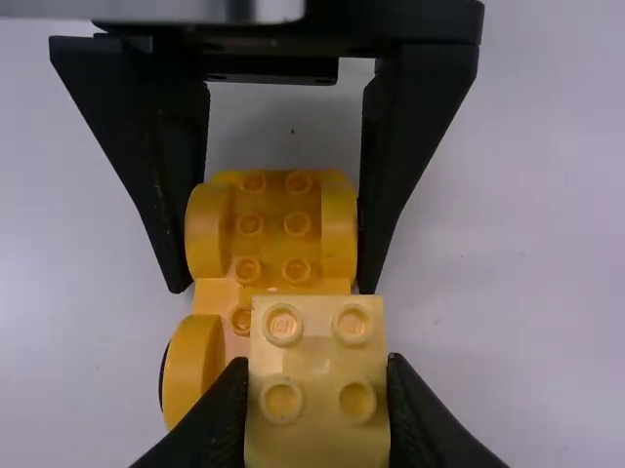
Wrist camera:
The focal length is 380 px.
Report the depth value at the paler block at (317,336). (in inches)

about 3.6 inches

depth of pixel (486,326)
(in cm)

about 13.9 centimeters

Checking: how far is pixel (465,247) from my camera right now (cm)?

about 15.1 centimeters

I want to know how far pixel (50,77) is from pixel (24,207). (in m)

about 0.074 meters

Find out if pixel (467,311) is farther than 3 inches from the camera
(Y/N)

Y

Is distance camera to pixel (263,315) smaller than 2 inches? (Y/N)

N

